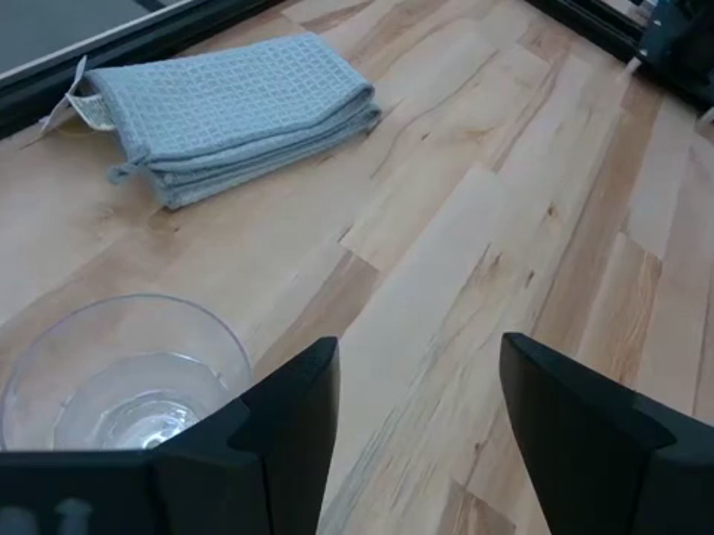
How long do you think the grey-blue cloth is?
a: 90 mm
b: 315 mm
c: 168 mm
c
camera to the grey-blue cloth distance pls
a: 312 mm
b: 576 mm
a
